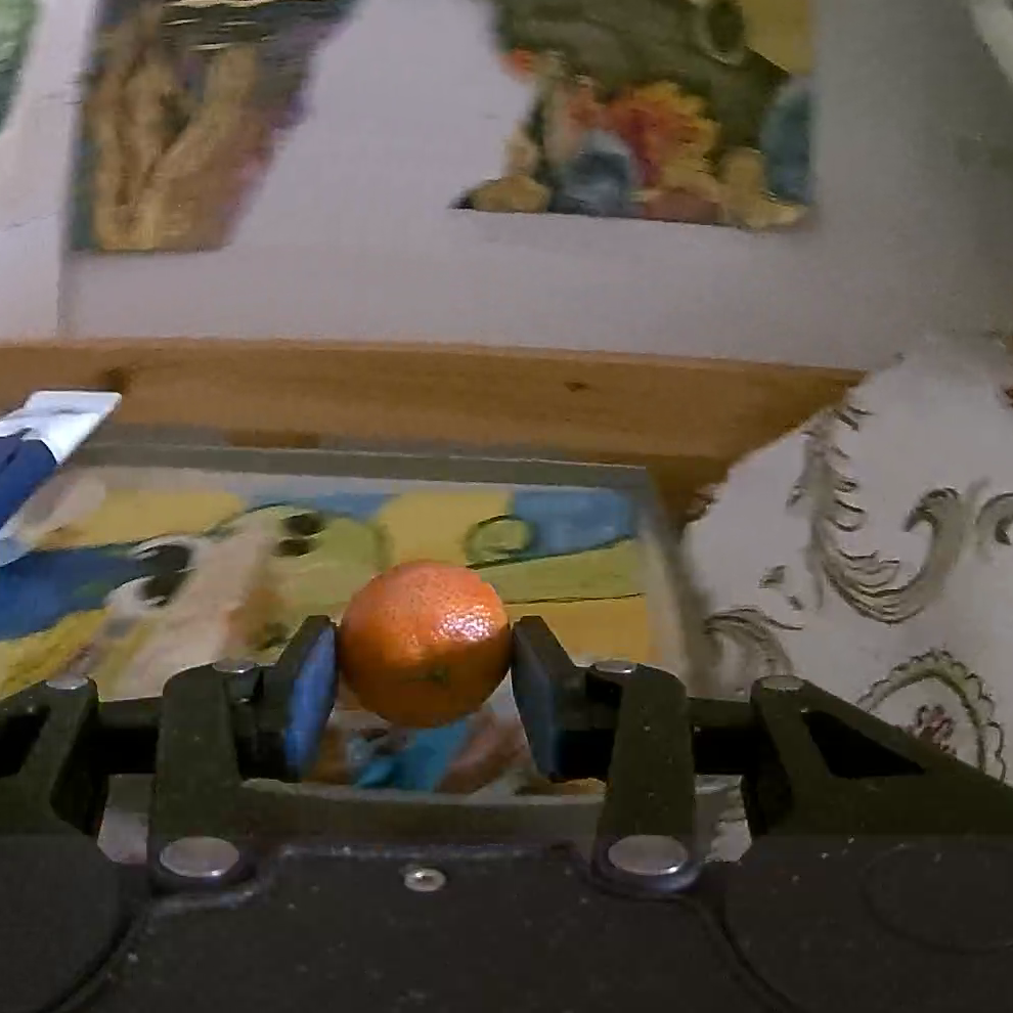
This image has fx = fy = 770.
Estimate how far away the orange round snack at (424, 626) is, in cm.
14.1
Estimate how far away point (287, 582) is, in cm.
36.2
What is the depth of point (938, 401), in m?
0.265
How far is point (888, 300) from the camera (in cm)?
43.5
